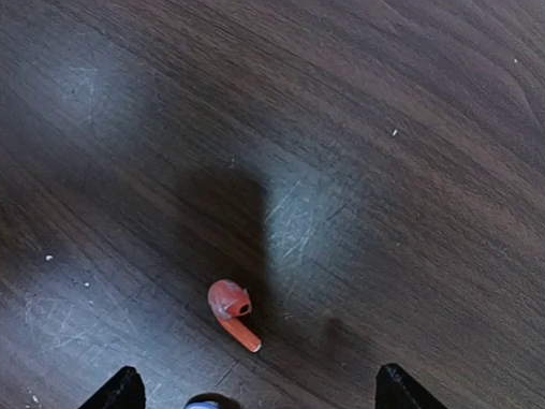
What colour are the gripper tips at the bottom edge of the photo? Black
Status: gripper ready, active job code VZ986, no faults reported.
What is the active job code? The active job code is VZ986.
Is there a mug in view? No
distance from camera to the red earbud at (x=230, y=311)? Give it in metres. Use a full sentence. Along the camera's viewing axis, the red earbud at (x=230, y=311) is 0.131 m out.
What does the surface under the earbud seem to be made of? Wood or wood-look laminate
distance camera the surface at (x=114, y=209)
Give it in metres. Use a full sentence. The surface at (x=114, y=209) has a depth from the camera of 0.142 m.
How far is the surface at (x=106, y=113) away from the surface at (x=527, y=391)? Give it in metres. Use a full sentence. From the surface at (x=106, y=113) to the surface at (x=527, y=391) it is 0.256 m.
